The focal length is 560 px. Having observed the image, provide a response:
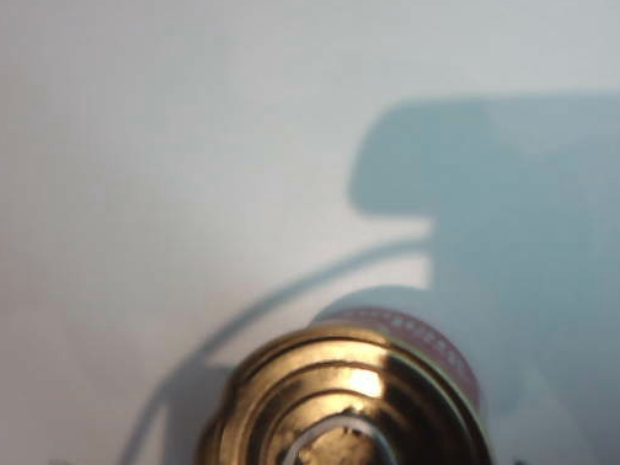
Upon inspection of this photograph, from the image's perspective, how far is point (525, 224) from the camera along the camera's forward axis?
0.12 meters

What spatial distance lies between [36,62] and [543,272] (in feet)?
0.46

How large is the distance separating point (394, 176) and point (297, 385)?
5.6cm

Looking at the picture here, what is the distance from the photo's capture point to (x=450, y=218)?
4.99 inches

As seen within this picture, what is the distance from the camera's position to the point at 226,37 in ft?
0.47

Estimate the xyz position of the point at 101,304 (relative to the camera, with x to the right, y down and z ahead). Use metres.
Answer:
(-0.054, 0.019, 0.151)

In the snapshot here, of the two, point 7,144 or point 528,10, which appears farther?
point 7,144

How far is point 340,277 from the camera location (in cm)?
13.4

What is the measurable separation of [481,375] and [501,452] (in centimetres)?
1.7

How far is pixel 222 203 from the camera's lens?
0.467ft

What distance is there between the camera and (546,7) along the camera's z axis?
122mm

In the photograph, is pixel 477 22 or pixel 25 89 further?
pixel 25 89

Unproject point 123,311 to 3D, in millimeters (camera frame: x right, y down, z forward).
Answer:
(-48, 21, 149)

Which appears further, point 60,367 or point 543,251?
point 60,367

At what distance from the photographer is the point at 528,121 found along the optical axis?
123 mm

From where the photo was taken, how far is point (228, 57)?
143 millimetres

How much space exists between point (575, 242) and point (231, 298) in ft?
0.27

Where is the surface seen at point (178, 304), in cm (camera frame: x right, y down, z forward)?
(-3.3, 1.8, 14.5)

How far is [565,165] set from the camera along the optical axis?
0.395ft

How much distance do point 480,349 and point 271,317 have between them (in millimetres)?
51

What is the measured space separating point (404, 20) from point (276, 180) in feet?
0.16
